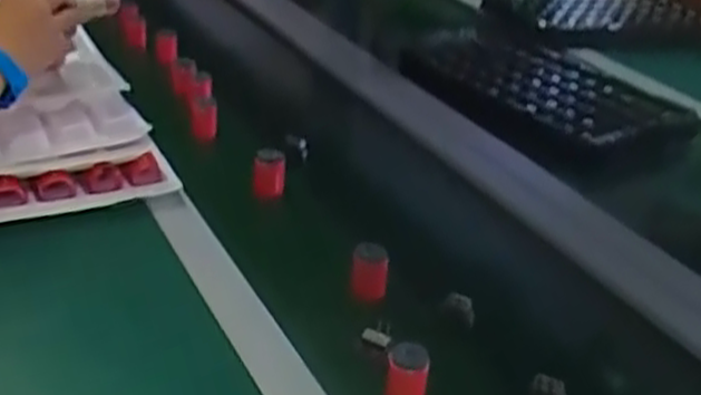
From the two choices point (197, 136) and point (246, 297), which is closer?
point (246, 297)

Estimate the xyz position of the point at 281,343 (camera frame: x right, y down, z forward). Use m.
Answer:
(-0.063, 0.132, 0.801)

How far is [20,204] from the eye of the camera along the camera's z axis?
80.7cm

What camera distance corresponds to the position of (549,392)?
643 mm

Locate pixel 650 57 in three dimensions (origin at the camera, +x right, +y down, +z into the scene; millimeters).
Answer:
(490, -229, 1459)

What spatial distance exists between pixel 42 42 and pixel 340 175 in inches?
13.41

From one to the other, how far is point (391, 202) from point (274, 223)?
0.456ft

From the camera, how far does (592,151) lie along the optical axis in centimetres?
104.1

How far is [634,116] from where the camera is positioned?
3.666 ft

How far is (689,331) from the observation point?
0.809m

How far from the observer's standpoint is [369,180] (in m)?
0.988

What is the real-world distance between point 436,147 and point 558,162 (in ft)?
0.700

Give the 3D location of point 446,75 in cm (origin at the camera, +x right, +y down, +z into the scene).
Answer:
(12.6, -16.0, 116.8)

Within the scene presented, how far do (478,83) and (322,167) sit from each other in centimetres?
29.0

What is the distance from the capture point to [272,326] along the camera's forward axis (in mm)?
840

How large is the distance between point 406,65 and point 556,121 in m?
0.226

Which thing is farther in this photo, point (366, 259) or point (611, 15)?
point (611, 15)

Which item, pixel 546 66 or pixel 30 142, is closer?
pixel 30 142

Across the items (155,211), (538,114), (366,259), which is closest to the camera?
(366,259)

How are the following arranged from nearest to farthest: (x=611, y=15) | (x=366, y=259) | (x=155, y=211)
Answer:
(x=366, y=259)
(x=155, y=211)
(x=611, y=15)

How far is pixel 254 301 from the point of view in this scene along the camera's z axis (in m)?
0.848

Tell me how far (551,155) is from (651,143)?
4.56 inches

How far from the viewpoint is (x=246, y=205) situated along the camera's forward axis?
1033 millimetres
